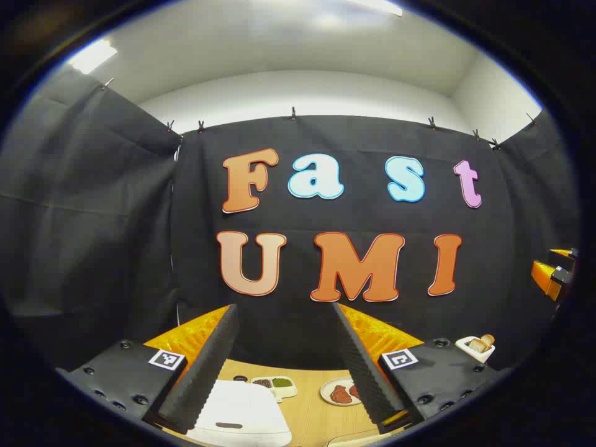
Could you check if the spot at (418, 161) is closer to the camera than 2 m? True or false? -> true
How far back from the lens is the spot at (192, 130)? Report lengths in m. Digits only. -> 1.036
Need depth of the spot at (381, 87) from the camera. Report lengths in m. Digits only. -> 1.274
